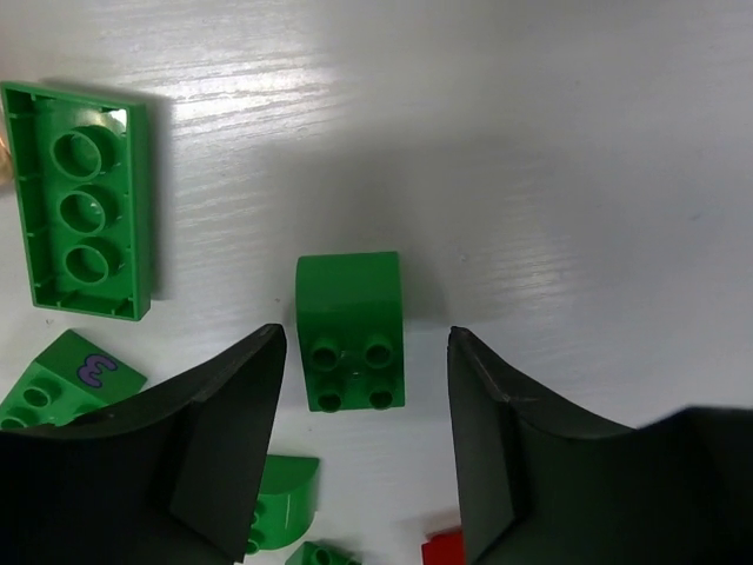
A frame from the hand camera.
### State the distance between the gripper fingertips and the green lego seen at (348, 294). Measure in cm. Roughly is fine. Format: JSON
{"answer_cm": 2}

